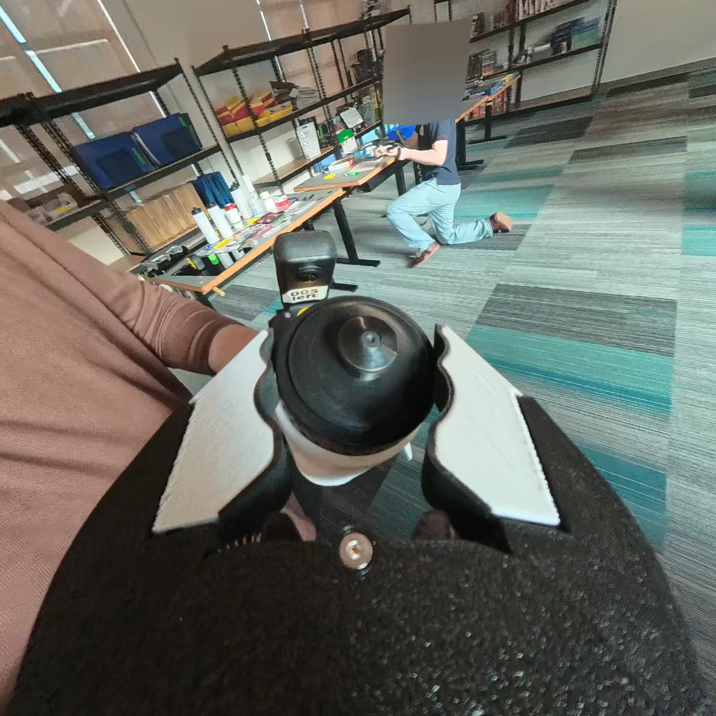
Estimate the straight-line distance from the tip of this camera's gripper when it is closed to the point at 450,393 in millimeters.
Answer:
70

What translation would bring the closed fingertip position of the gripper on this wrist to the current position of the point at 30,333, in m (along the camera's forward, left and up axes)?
(0.088, 0.262, 0.006)

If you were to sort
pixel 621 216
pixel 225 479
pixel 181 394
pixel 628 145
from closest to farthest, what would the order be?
pixel 225 479 → pixel 181 394 → pixel 621 216 → pixel 628 145

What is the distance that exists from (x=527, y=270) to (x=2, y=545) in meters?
2.54

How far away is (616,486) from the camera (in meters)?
1.11

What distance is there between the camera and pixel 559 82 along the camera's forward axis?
4.89 m

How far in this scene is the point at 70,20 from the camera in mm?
2501

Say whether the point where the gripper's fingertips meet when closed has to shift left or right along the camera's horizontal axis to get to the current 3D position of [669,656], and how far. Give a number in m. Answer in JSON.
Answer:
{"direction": "right", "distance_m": 0.046}

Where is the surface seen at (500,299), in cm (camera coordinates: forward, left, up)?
(200.5, -95.2, 39.2)

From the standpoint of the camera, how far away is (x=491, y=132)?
16.350ft

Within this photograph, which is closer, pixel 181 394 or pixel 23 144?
pixel 181 394

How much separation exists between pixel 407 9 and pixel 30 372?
6886mm

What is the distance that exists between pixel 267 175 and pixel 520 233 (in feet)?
10.91

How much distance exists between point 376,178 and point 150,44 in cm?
272.5

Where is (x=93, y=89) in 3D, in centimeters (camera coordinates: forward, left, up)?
(226.3, 199.6, 202.1)

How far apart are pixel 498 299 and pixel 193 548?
222.5 centimetres

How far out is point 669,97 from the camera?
3873mm

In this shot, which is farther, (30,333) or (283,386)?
(30,333)

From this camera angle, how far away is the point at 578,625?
0.04 meters

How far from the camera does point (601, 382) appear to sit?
1403 mm

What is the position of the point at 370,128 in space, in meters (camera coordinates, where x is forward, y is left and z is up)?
(4.531, -0.183, 3.468)

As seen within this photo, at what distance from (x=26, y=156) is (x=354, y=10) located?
16.260 ft

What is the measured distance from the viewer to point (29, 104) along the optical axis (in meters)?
2.03

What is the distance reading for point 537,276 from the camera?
2078 mm

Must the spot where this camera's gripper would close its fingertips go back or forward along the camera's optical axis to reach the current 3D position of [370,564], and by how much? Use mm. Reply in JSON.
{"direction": "back", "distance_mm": 102}

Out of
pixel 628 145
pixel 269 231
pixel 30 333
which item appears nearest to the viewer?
pixel 30 333
